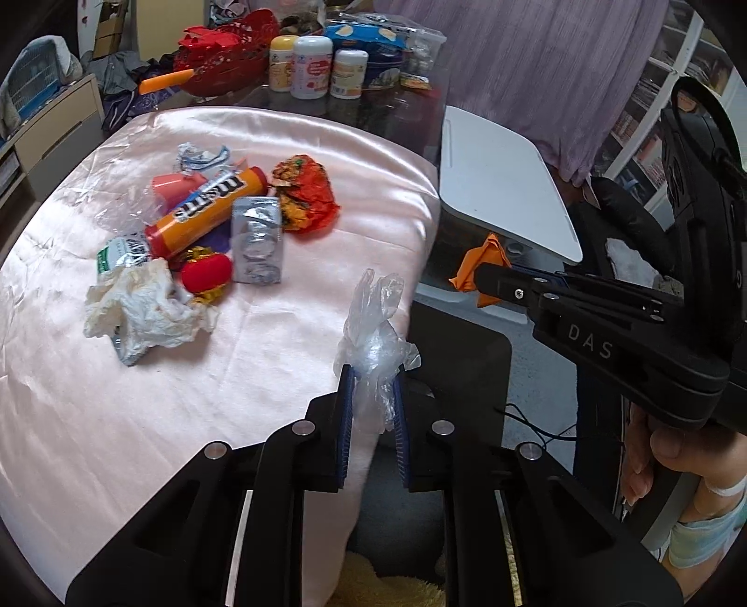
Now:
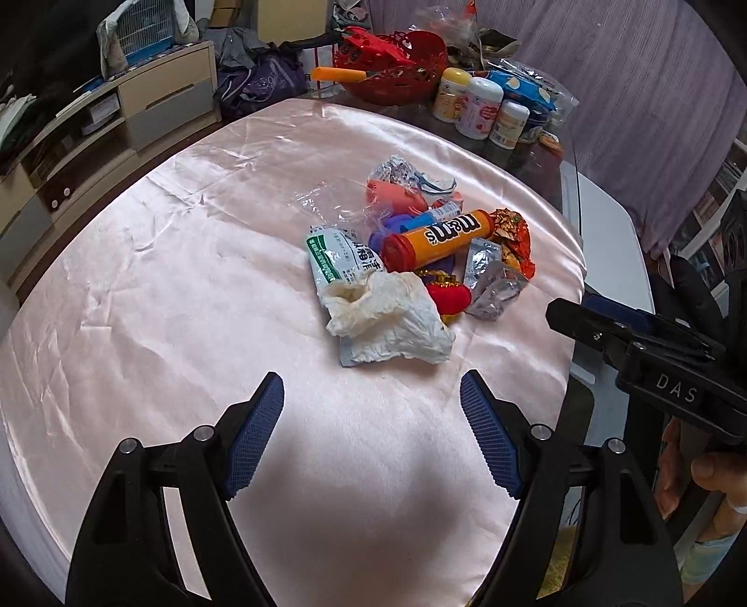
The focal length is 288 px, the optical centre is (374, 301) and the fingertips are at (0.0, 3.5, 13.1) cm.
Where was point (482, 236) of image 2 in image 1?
[252, 193]
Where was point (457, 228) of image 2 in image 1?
[213, 195]
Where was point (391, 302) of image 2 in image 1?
[111, 295]
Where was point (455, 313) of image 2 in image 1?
[215, 286]
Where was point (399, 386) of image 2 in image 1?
[171, 378]
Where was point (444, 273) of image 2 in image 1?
[199, 248]
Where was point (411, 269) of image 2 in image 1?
[163, 254]
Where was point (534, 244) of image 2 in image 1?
[353, 185]
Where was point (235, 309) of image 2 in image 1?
[61, 336]
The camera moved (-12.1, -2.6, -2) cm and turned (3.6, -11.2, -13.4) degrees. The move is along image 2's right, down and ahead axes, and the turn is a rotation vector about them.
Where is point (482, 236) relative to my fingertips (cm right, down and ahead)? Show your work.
In image 1: (252, 193)
Lens distortion: too large to triangulate
Depth ≈ 22.1 cm
Right of the camera ≈ 8.9 cm
Down from the camera ≈ -5.4 cm
From the fingertips = (right, down, depth) − fingertips = (8.9, -5.4, 22.1) − (0.0, 3.5, 13.1) = (8.9, -8.9, 9.0) cm
If I closed now, would that point be between the fingertips? no
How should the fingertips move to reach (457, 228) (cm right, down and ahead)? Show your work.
In image 1: (213, 195)
Lens distortion: too large to triangulate
Depth ≈ 20.8 cm
Right of the camera ≈ 6.3 cm
Down from the camera ≈ -5.6 cm
From the fingertips = (right, down, depth) − fingertips = (6.3, -5.6, 20.8) − (0.0, 3.5, 13.1) = (6.3, -9.1, 7.7) cm
If I closed now, would that point be between the fingertips? no
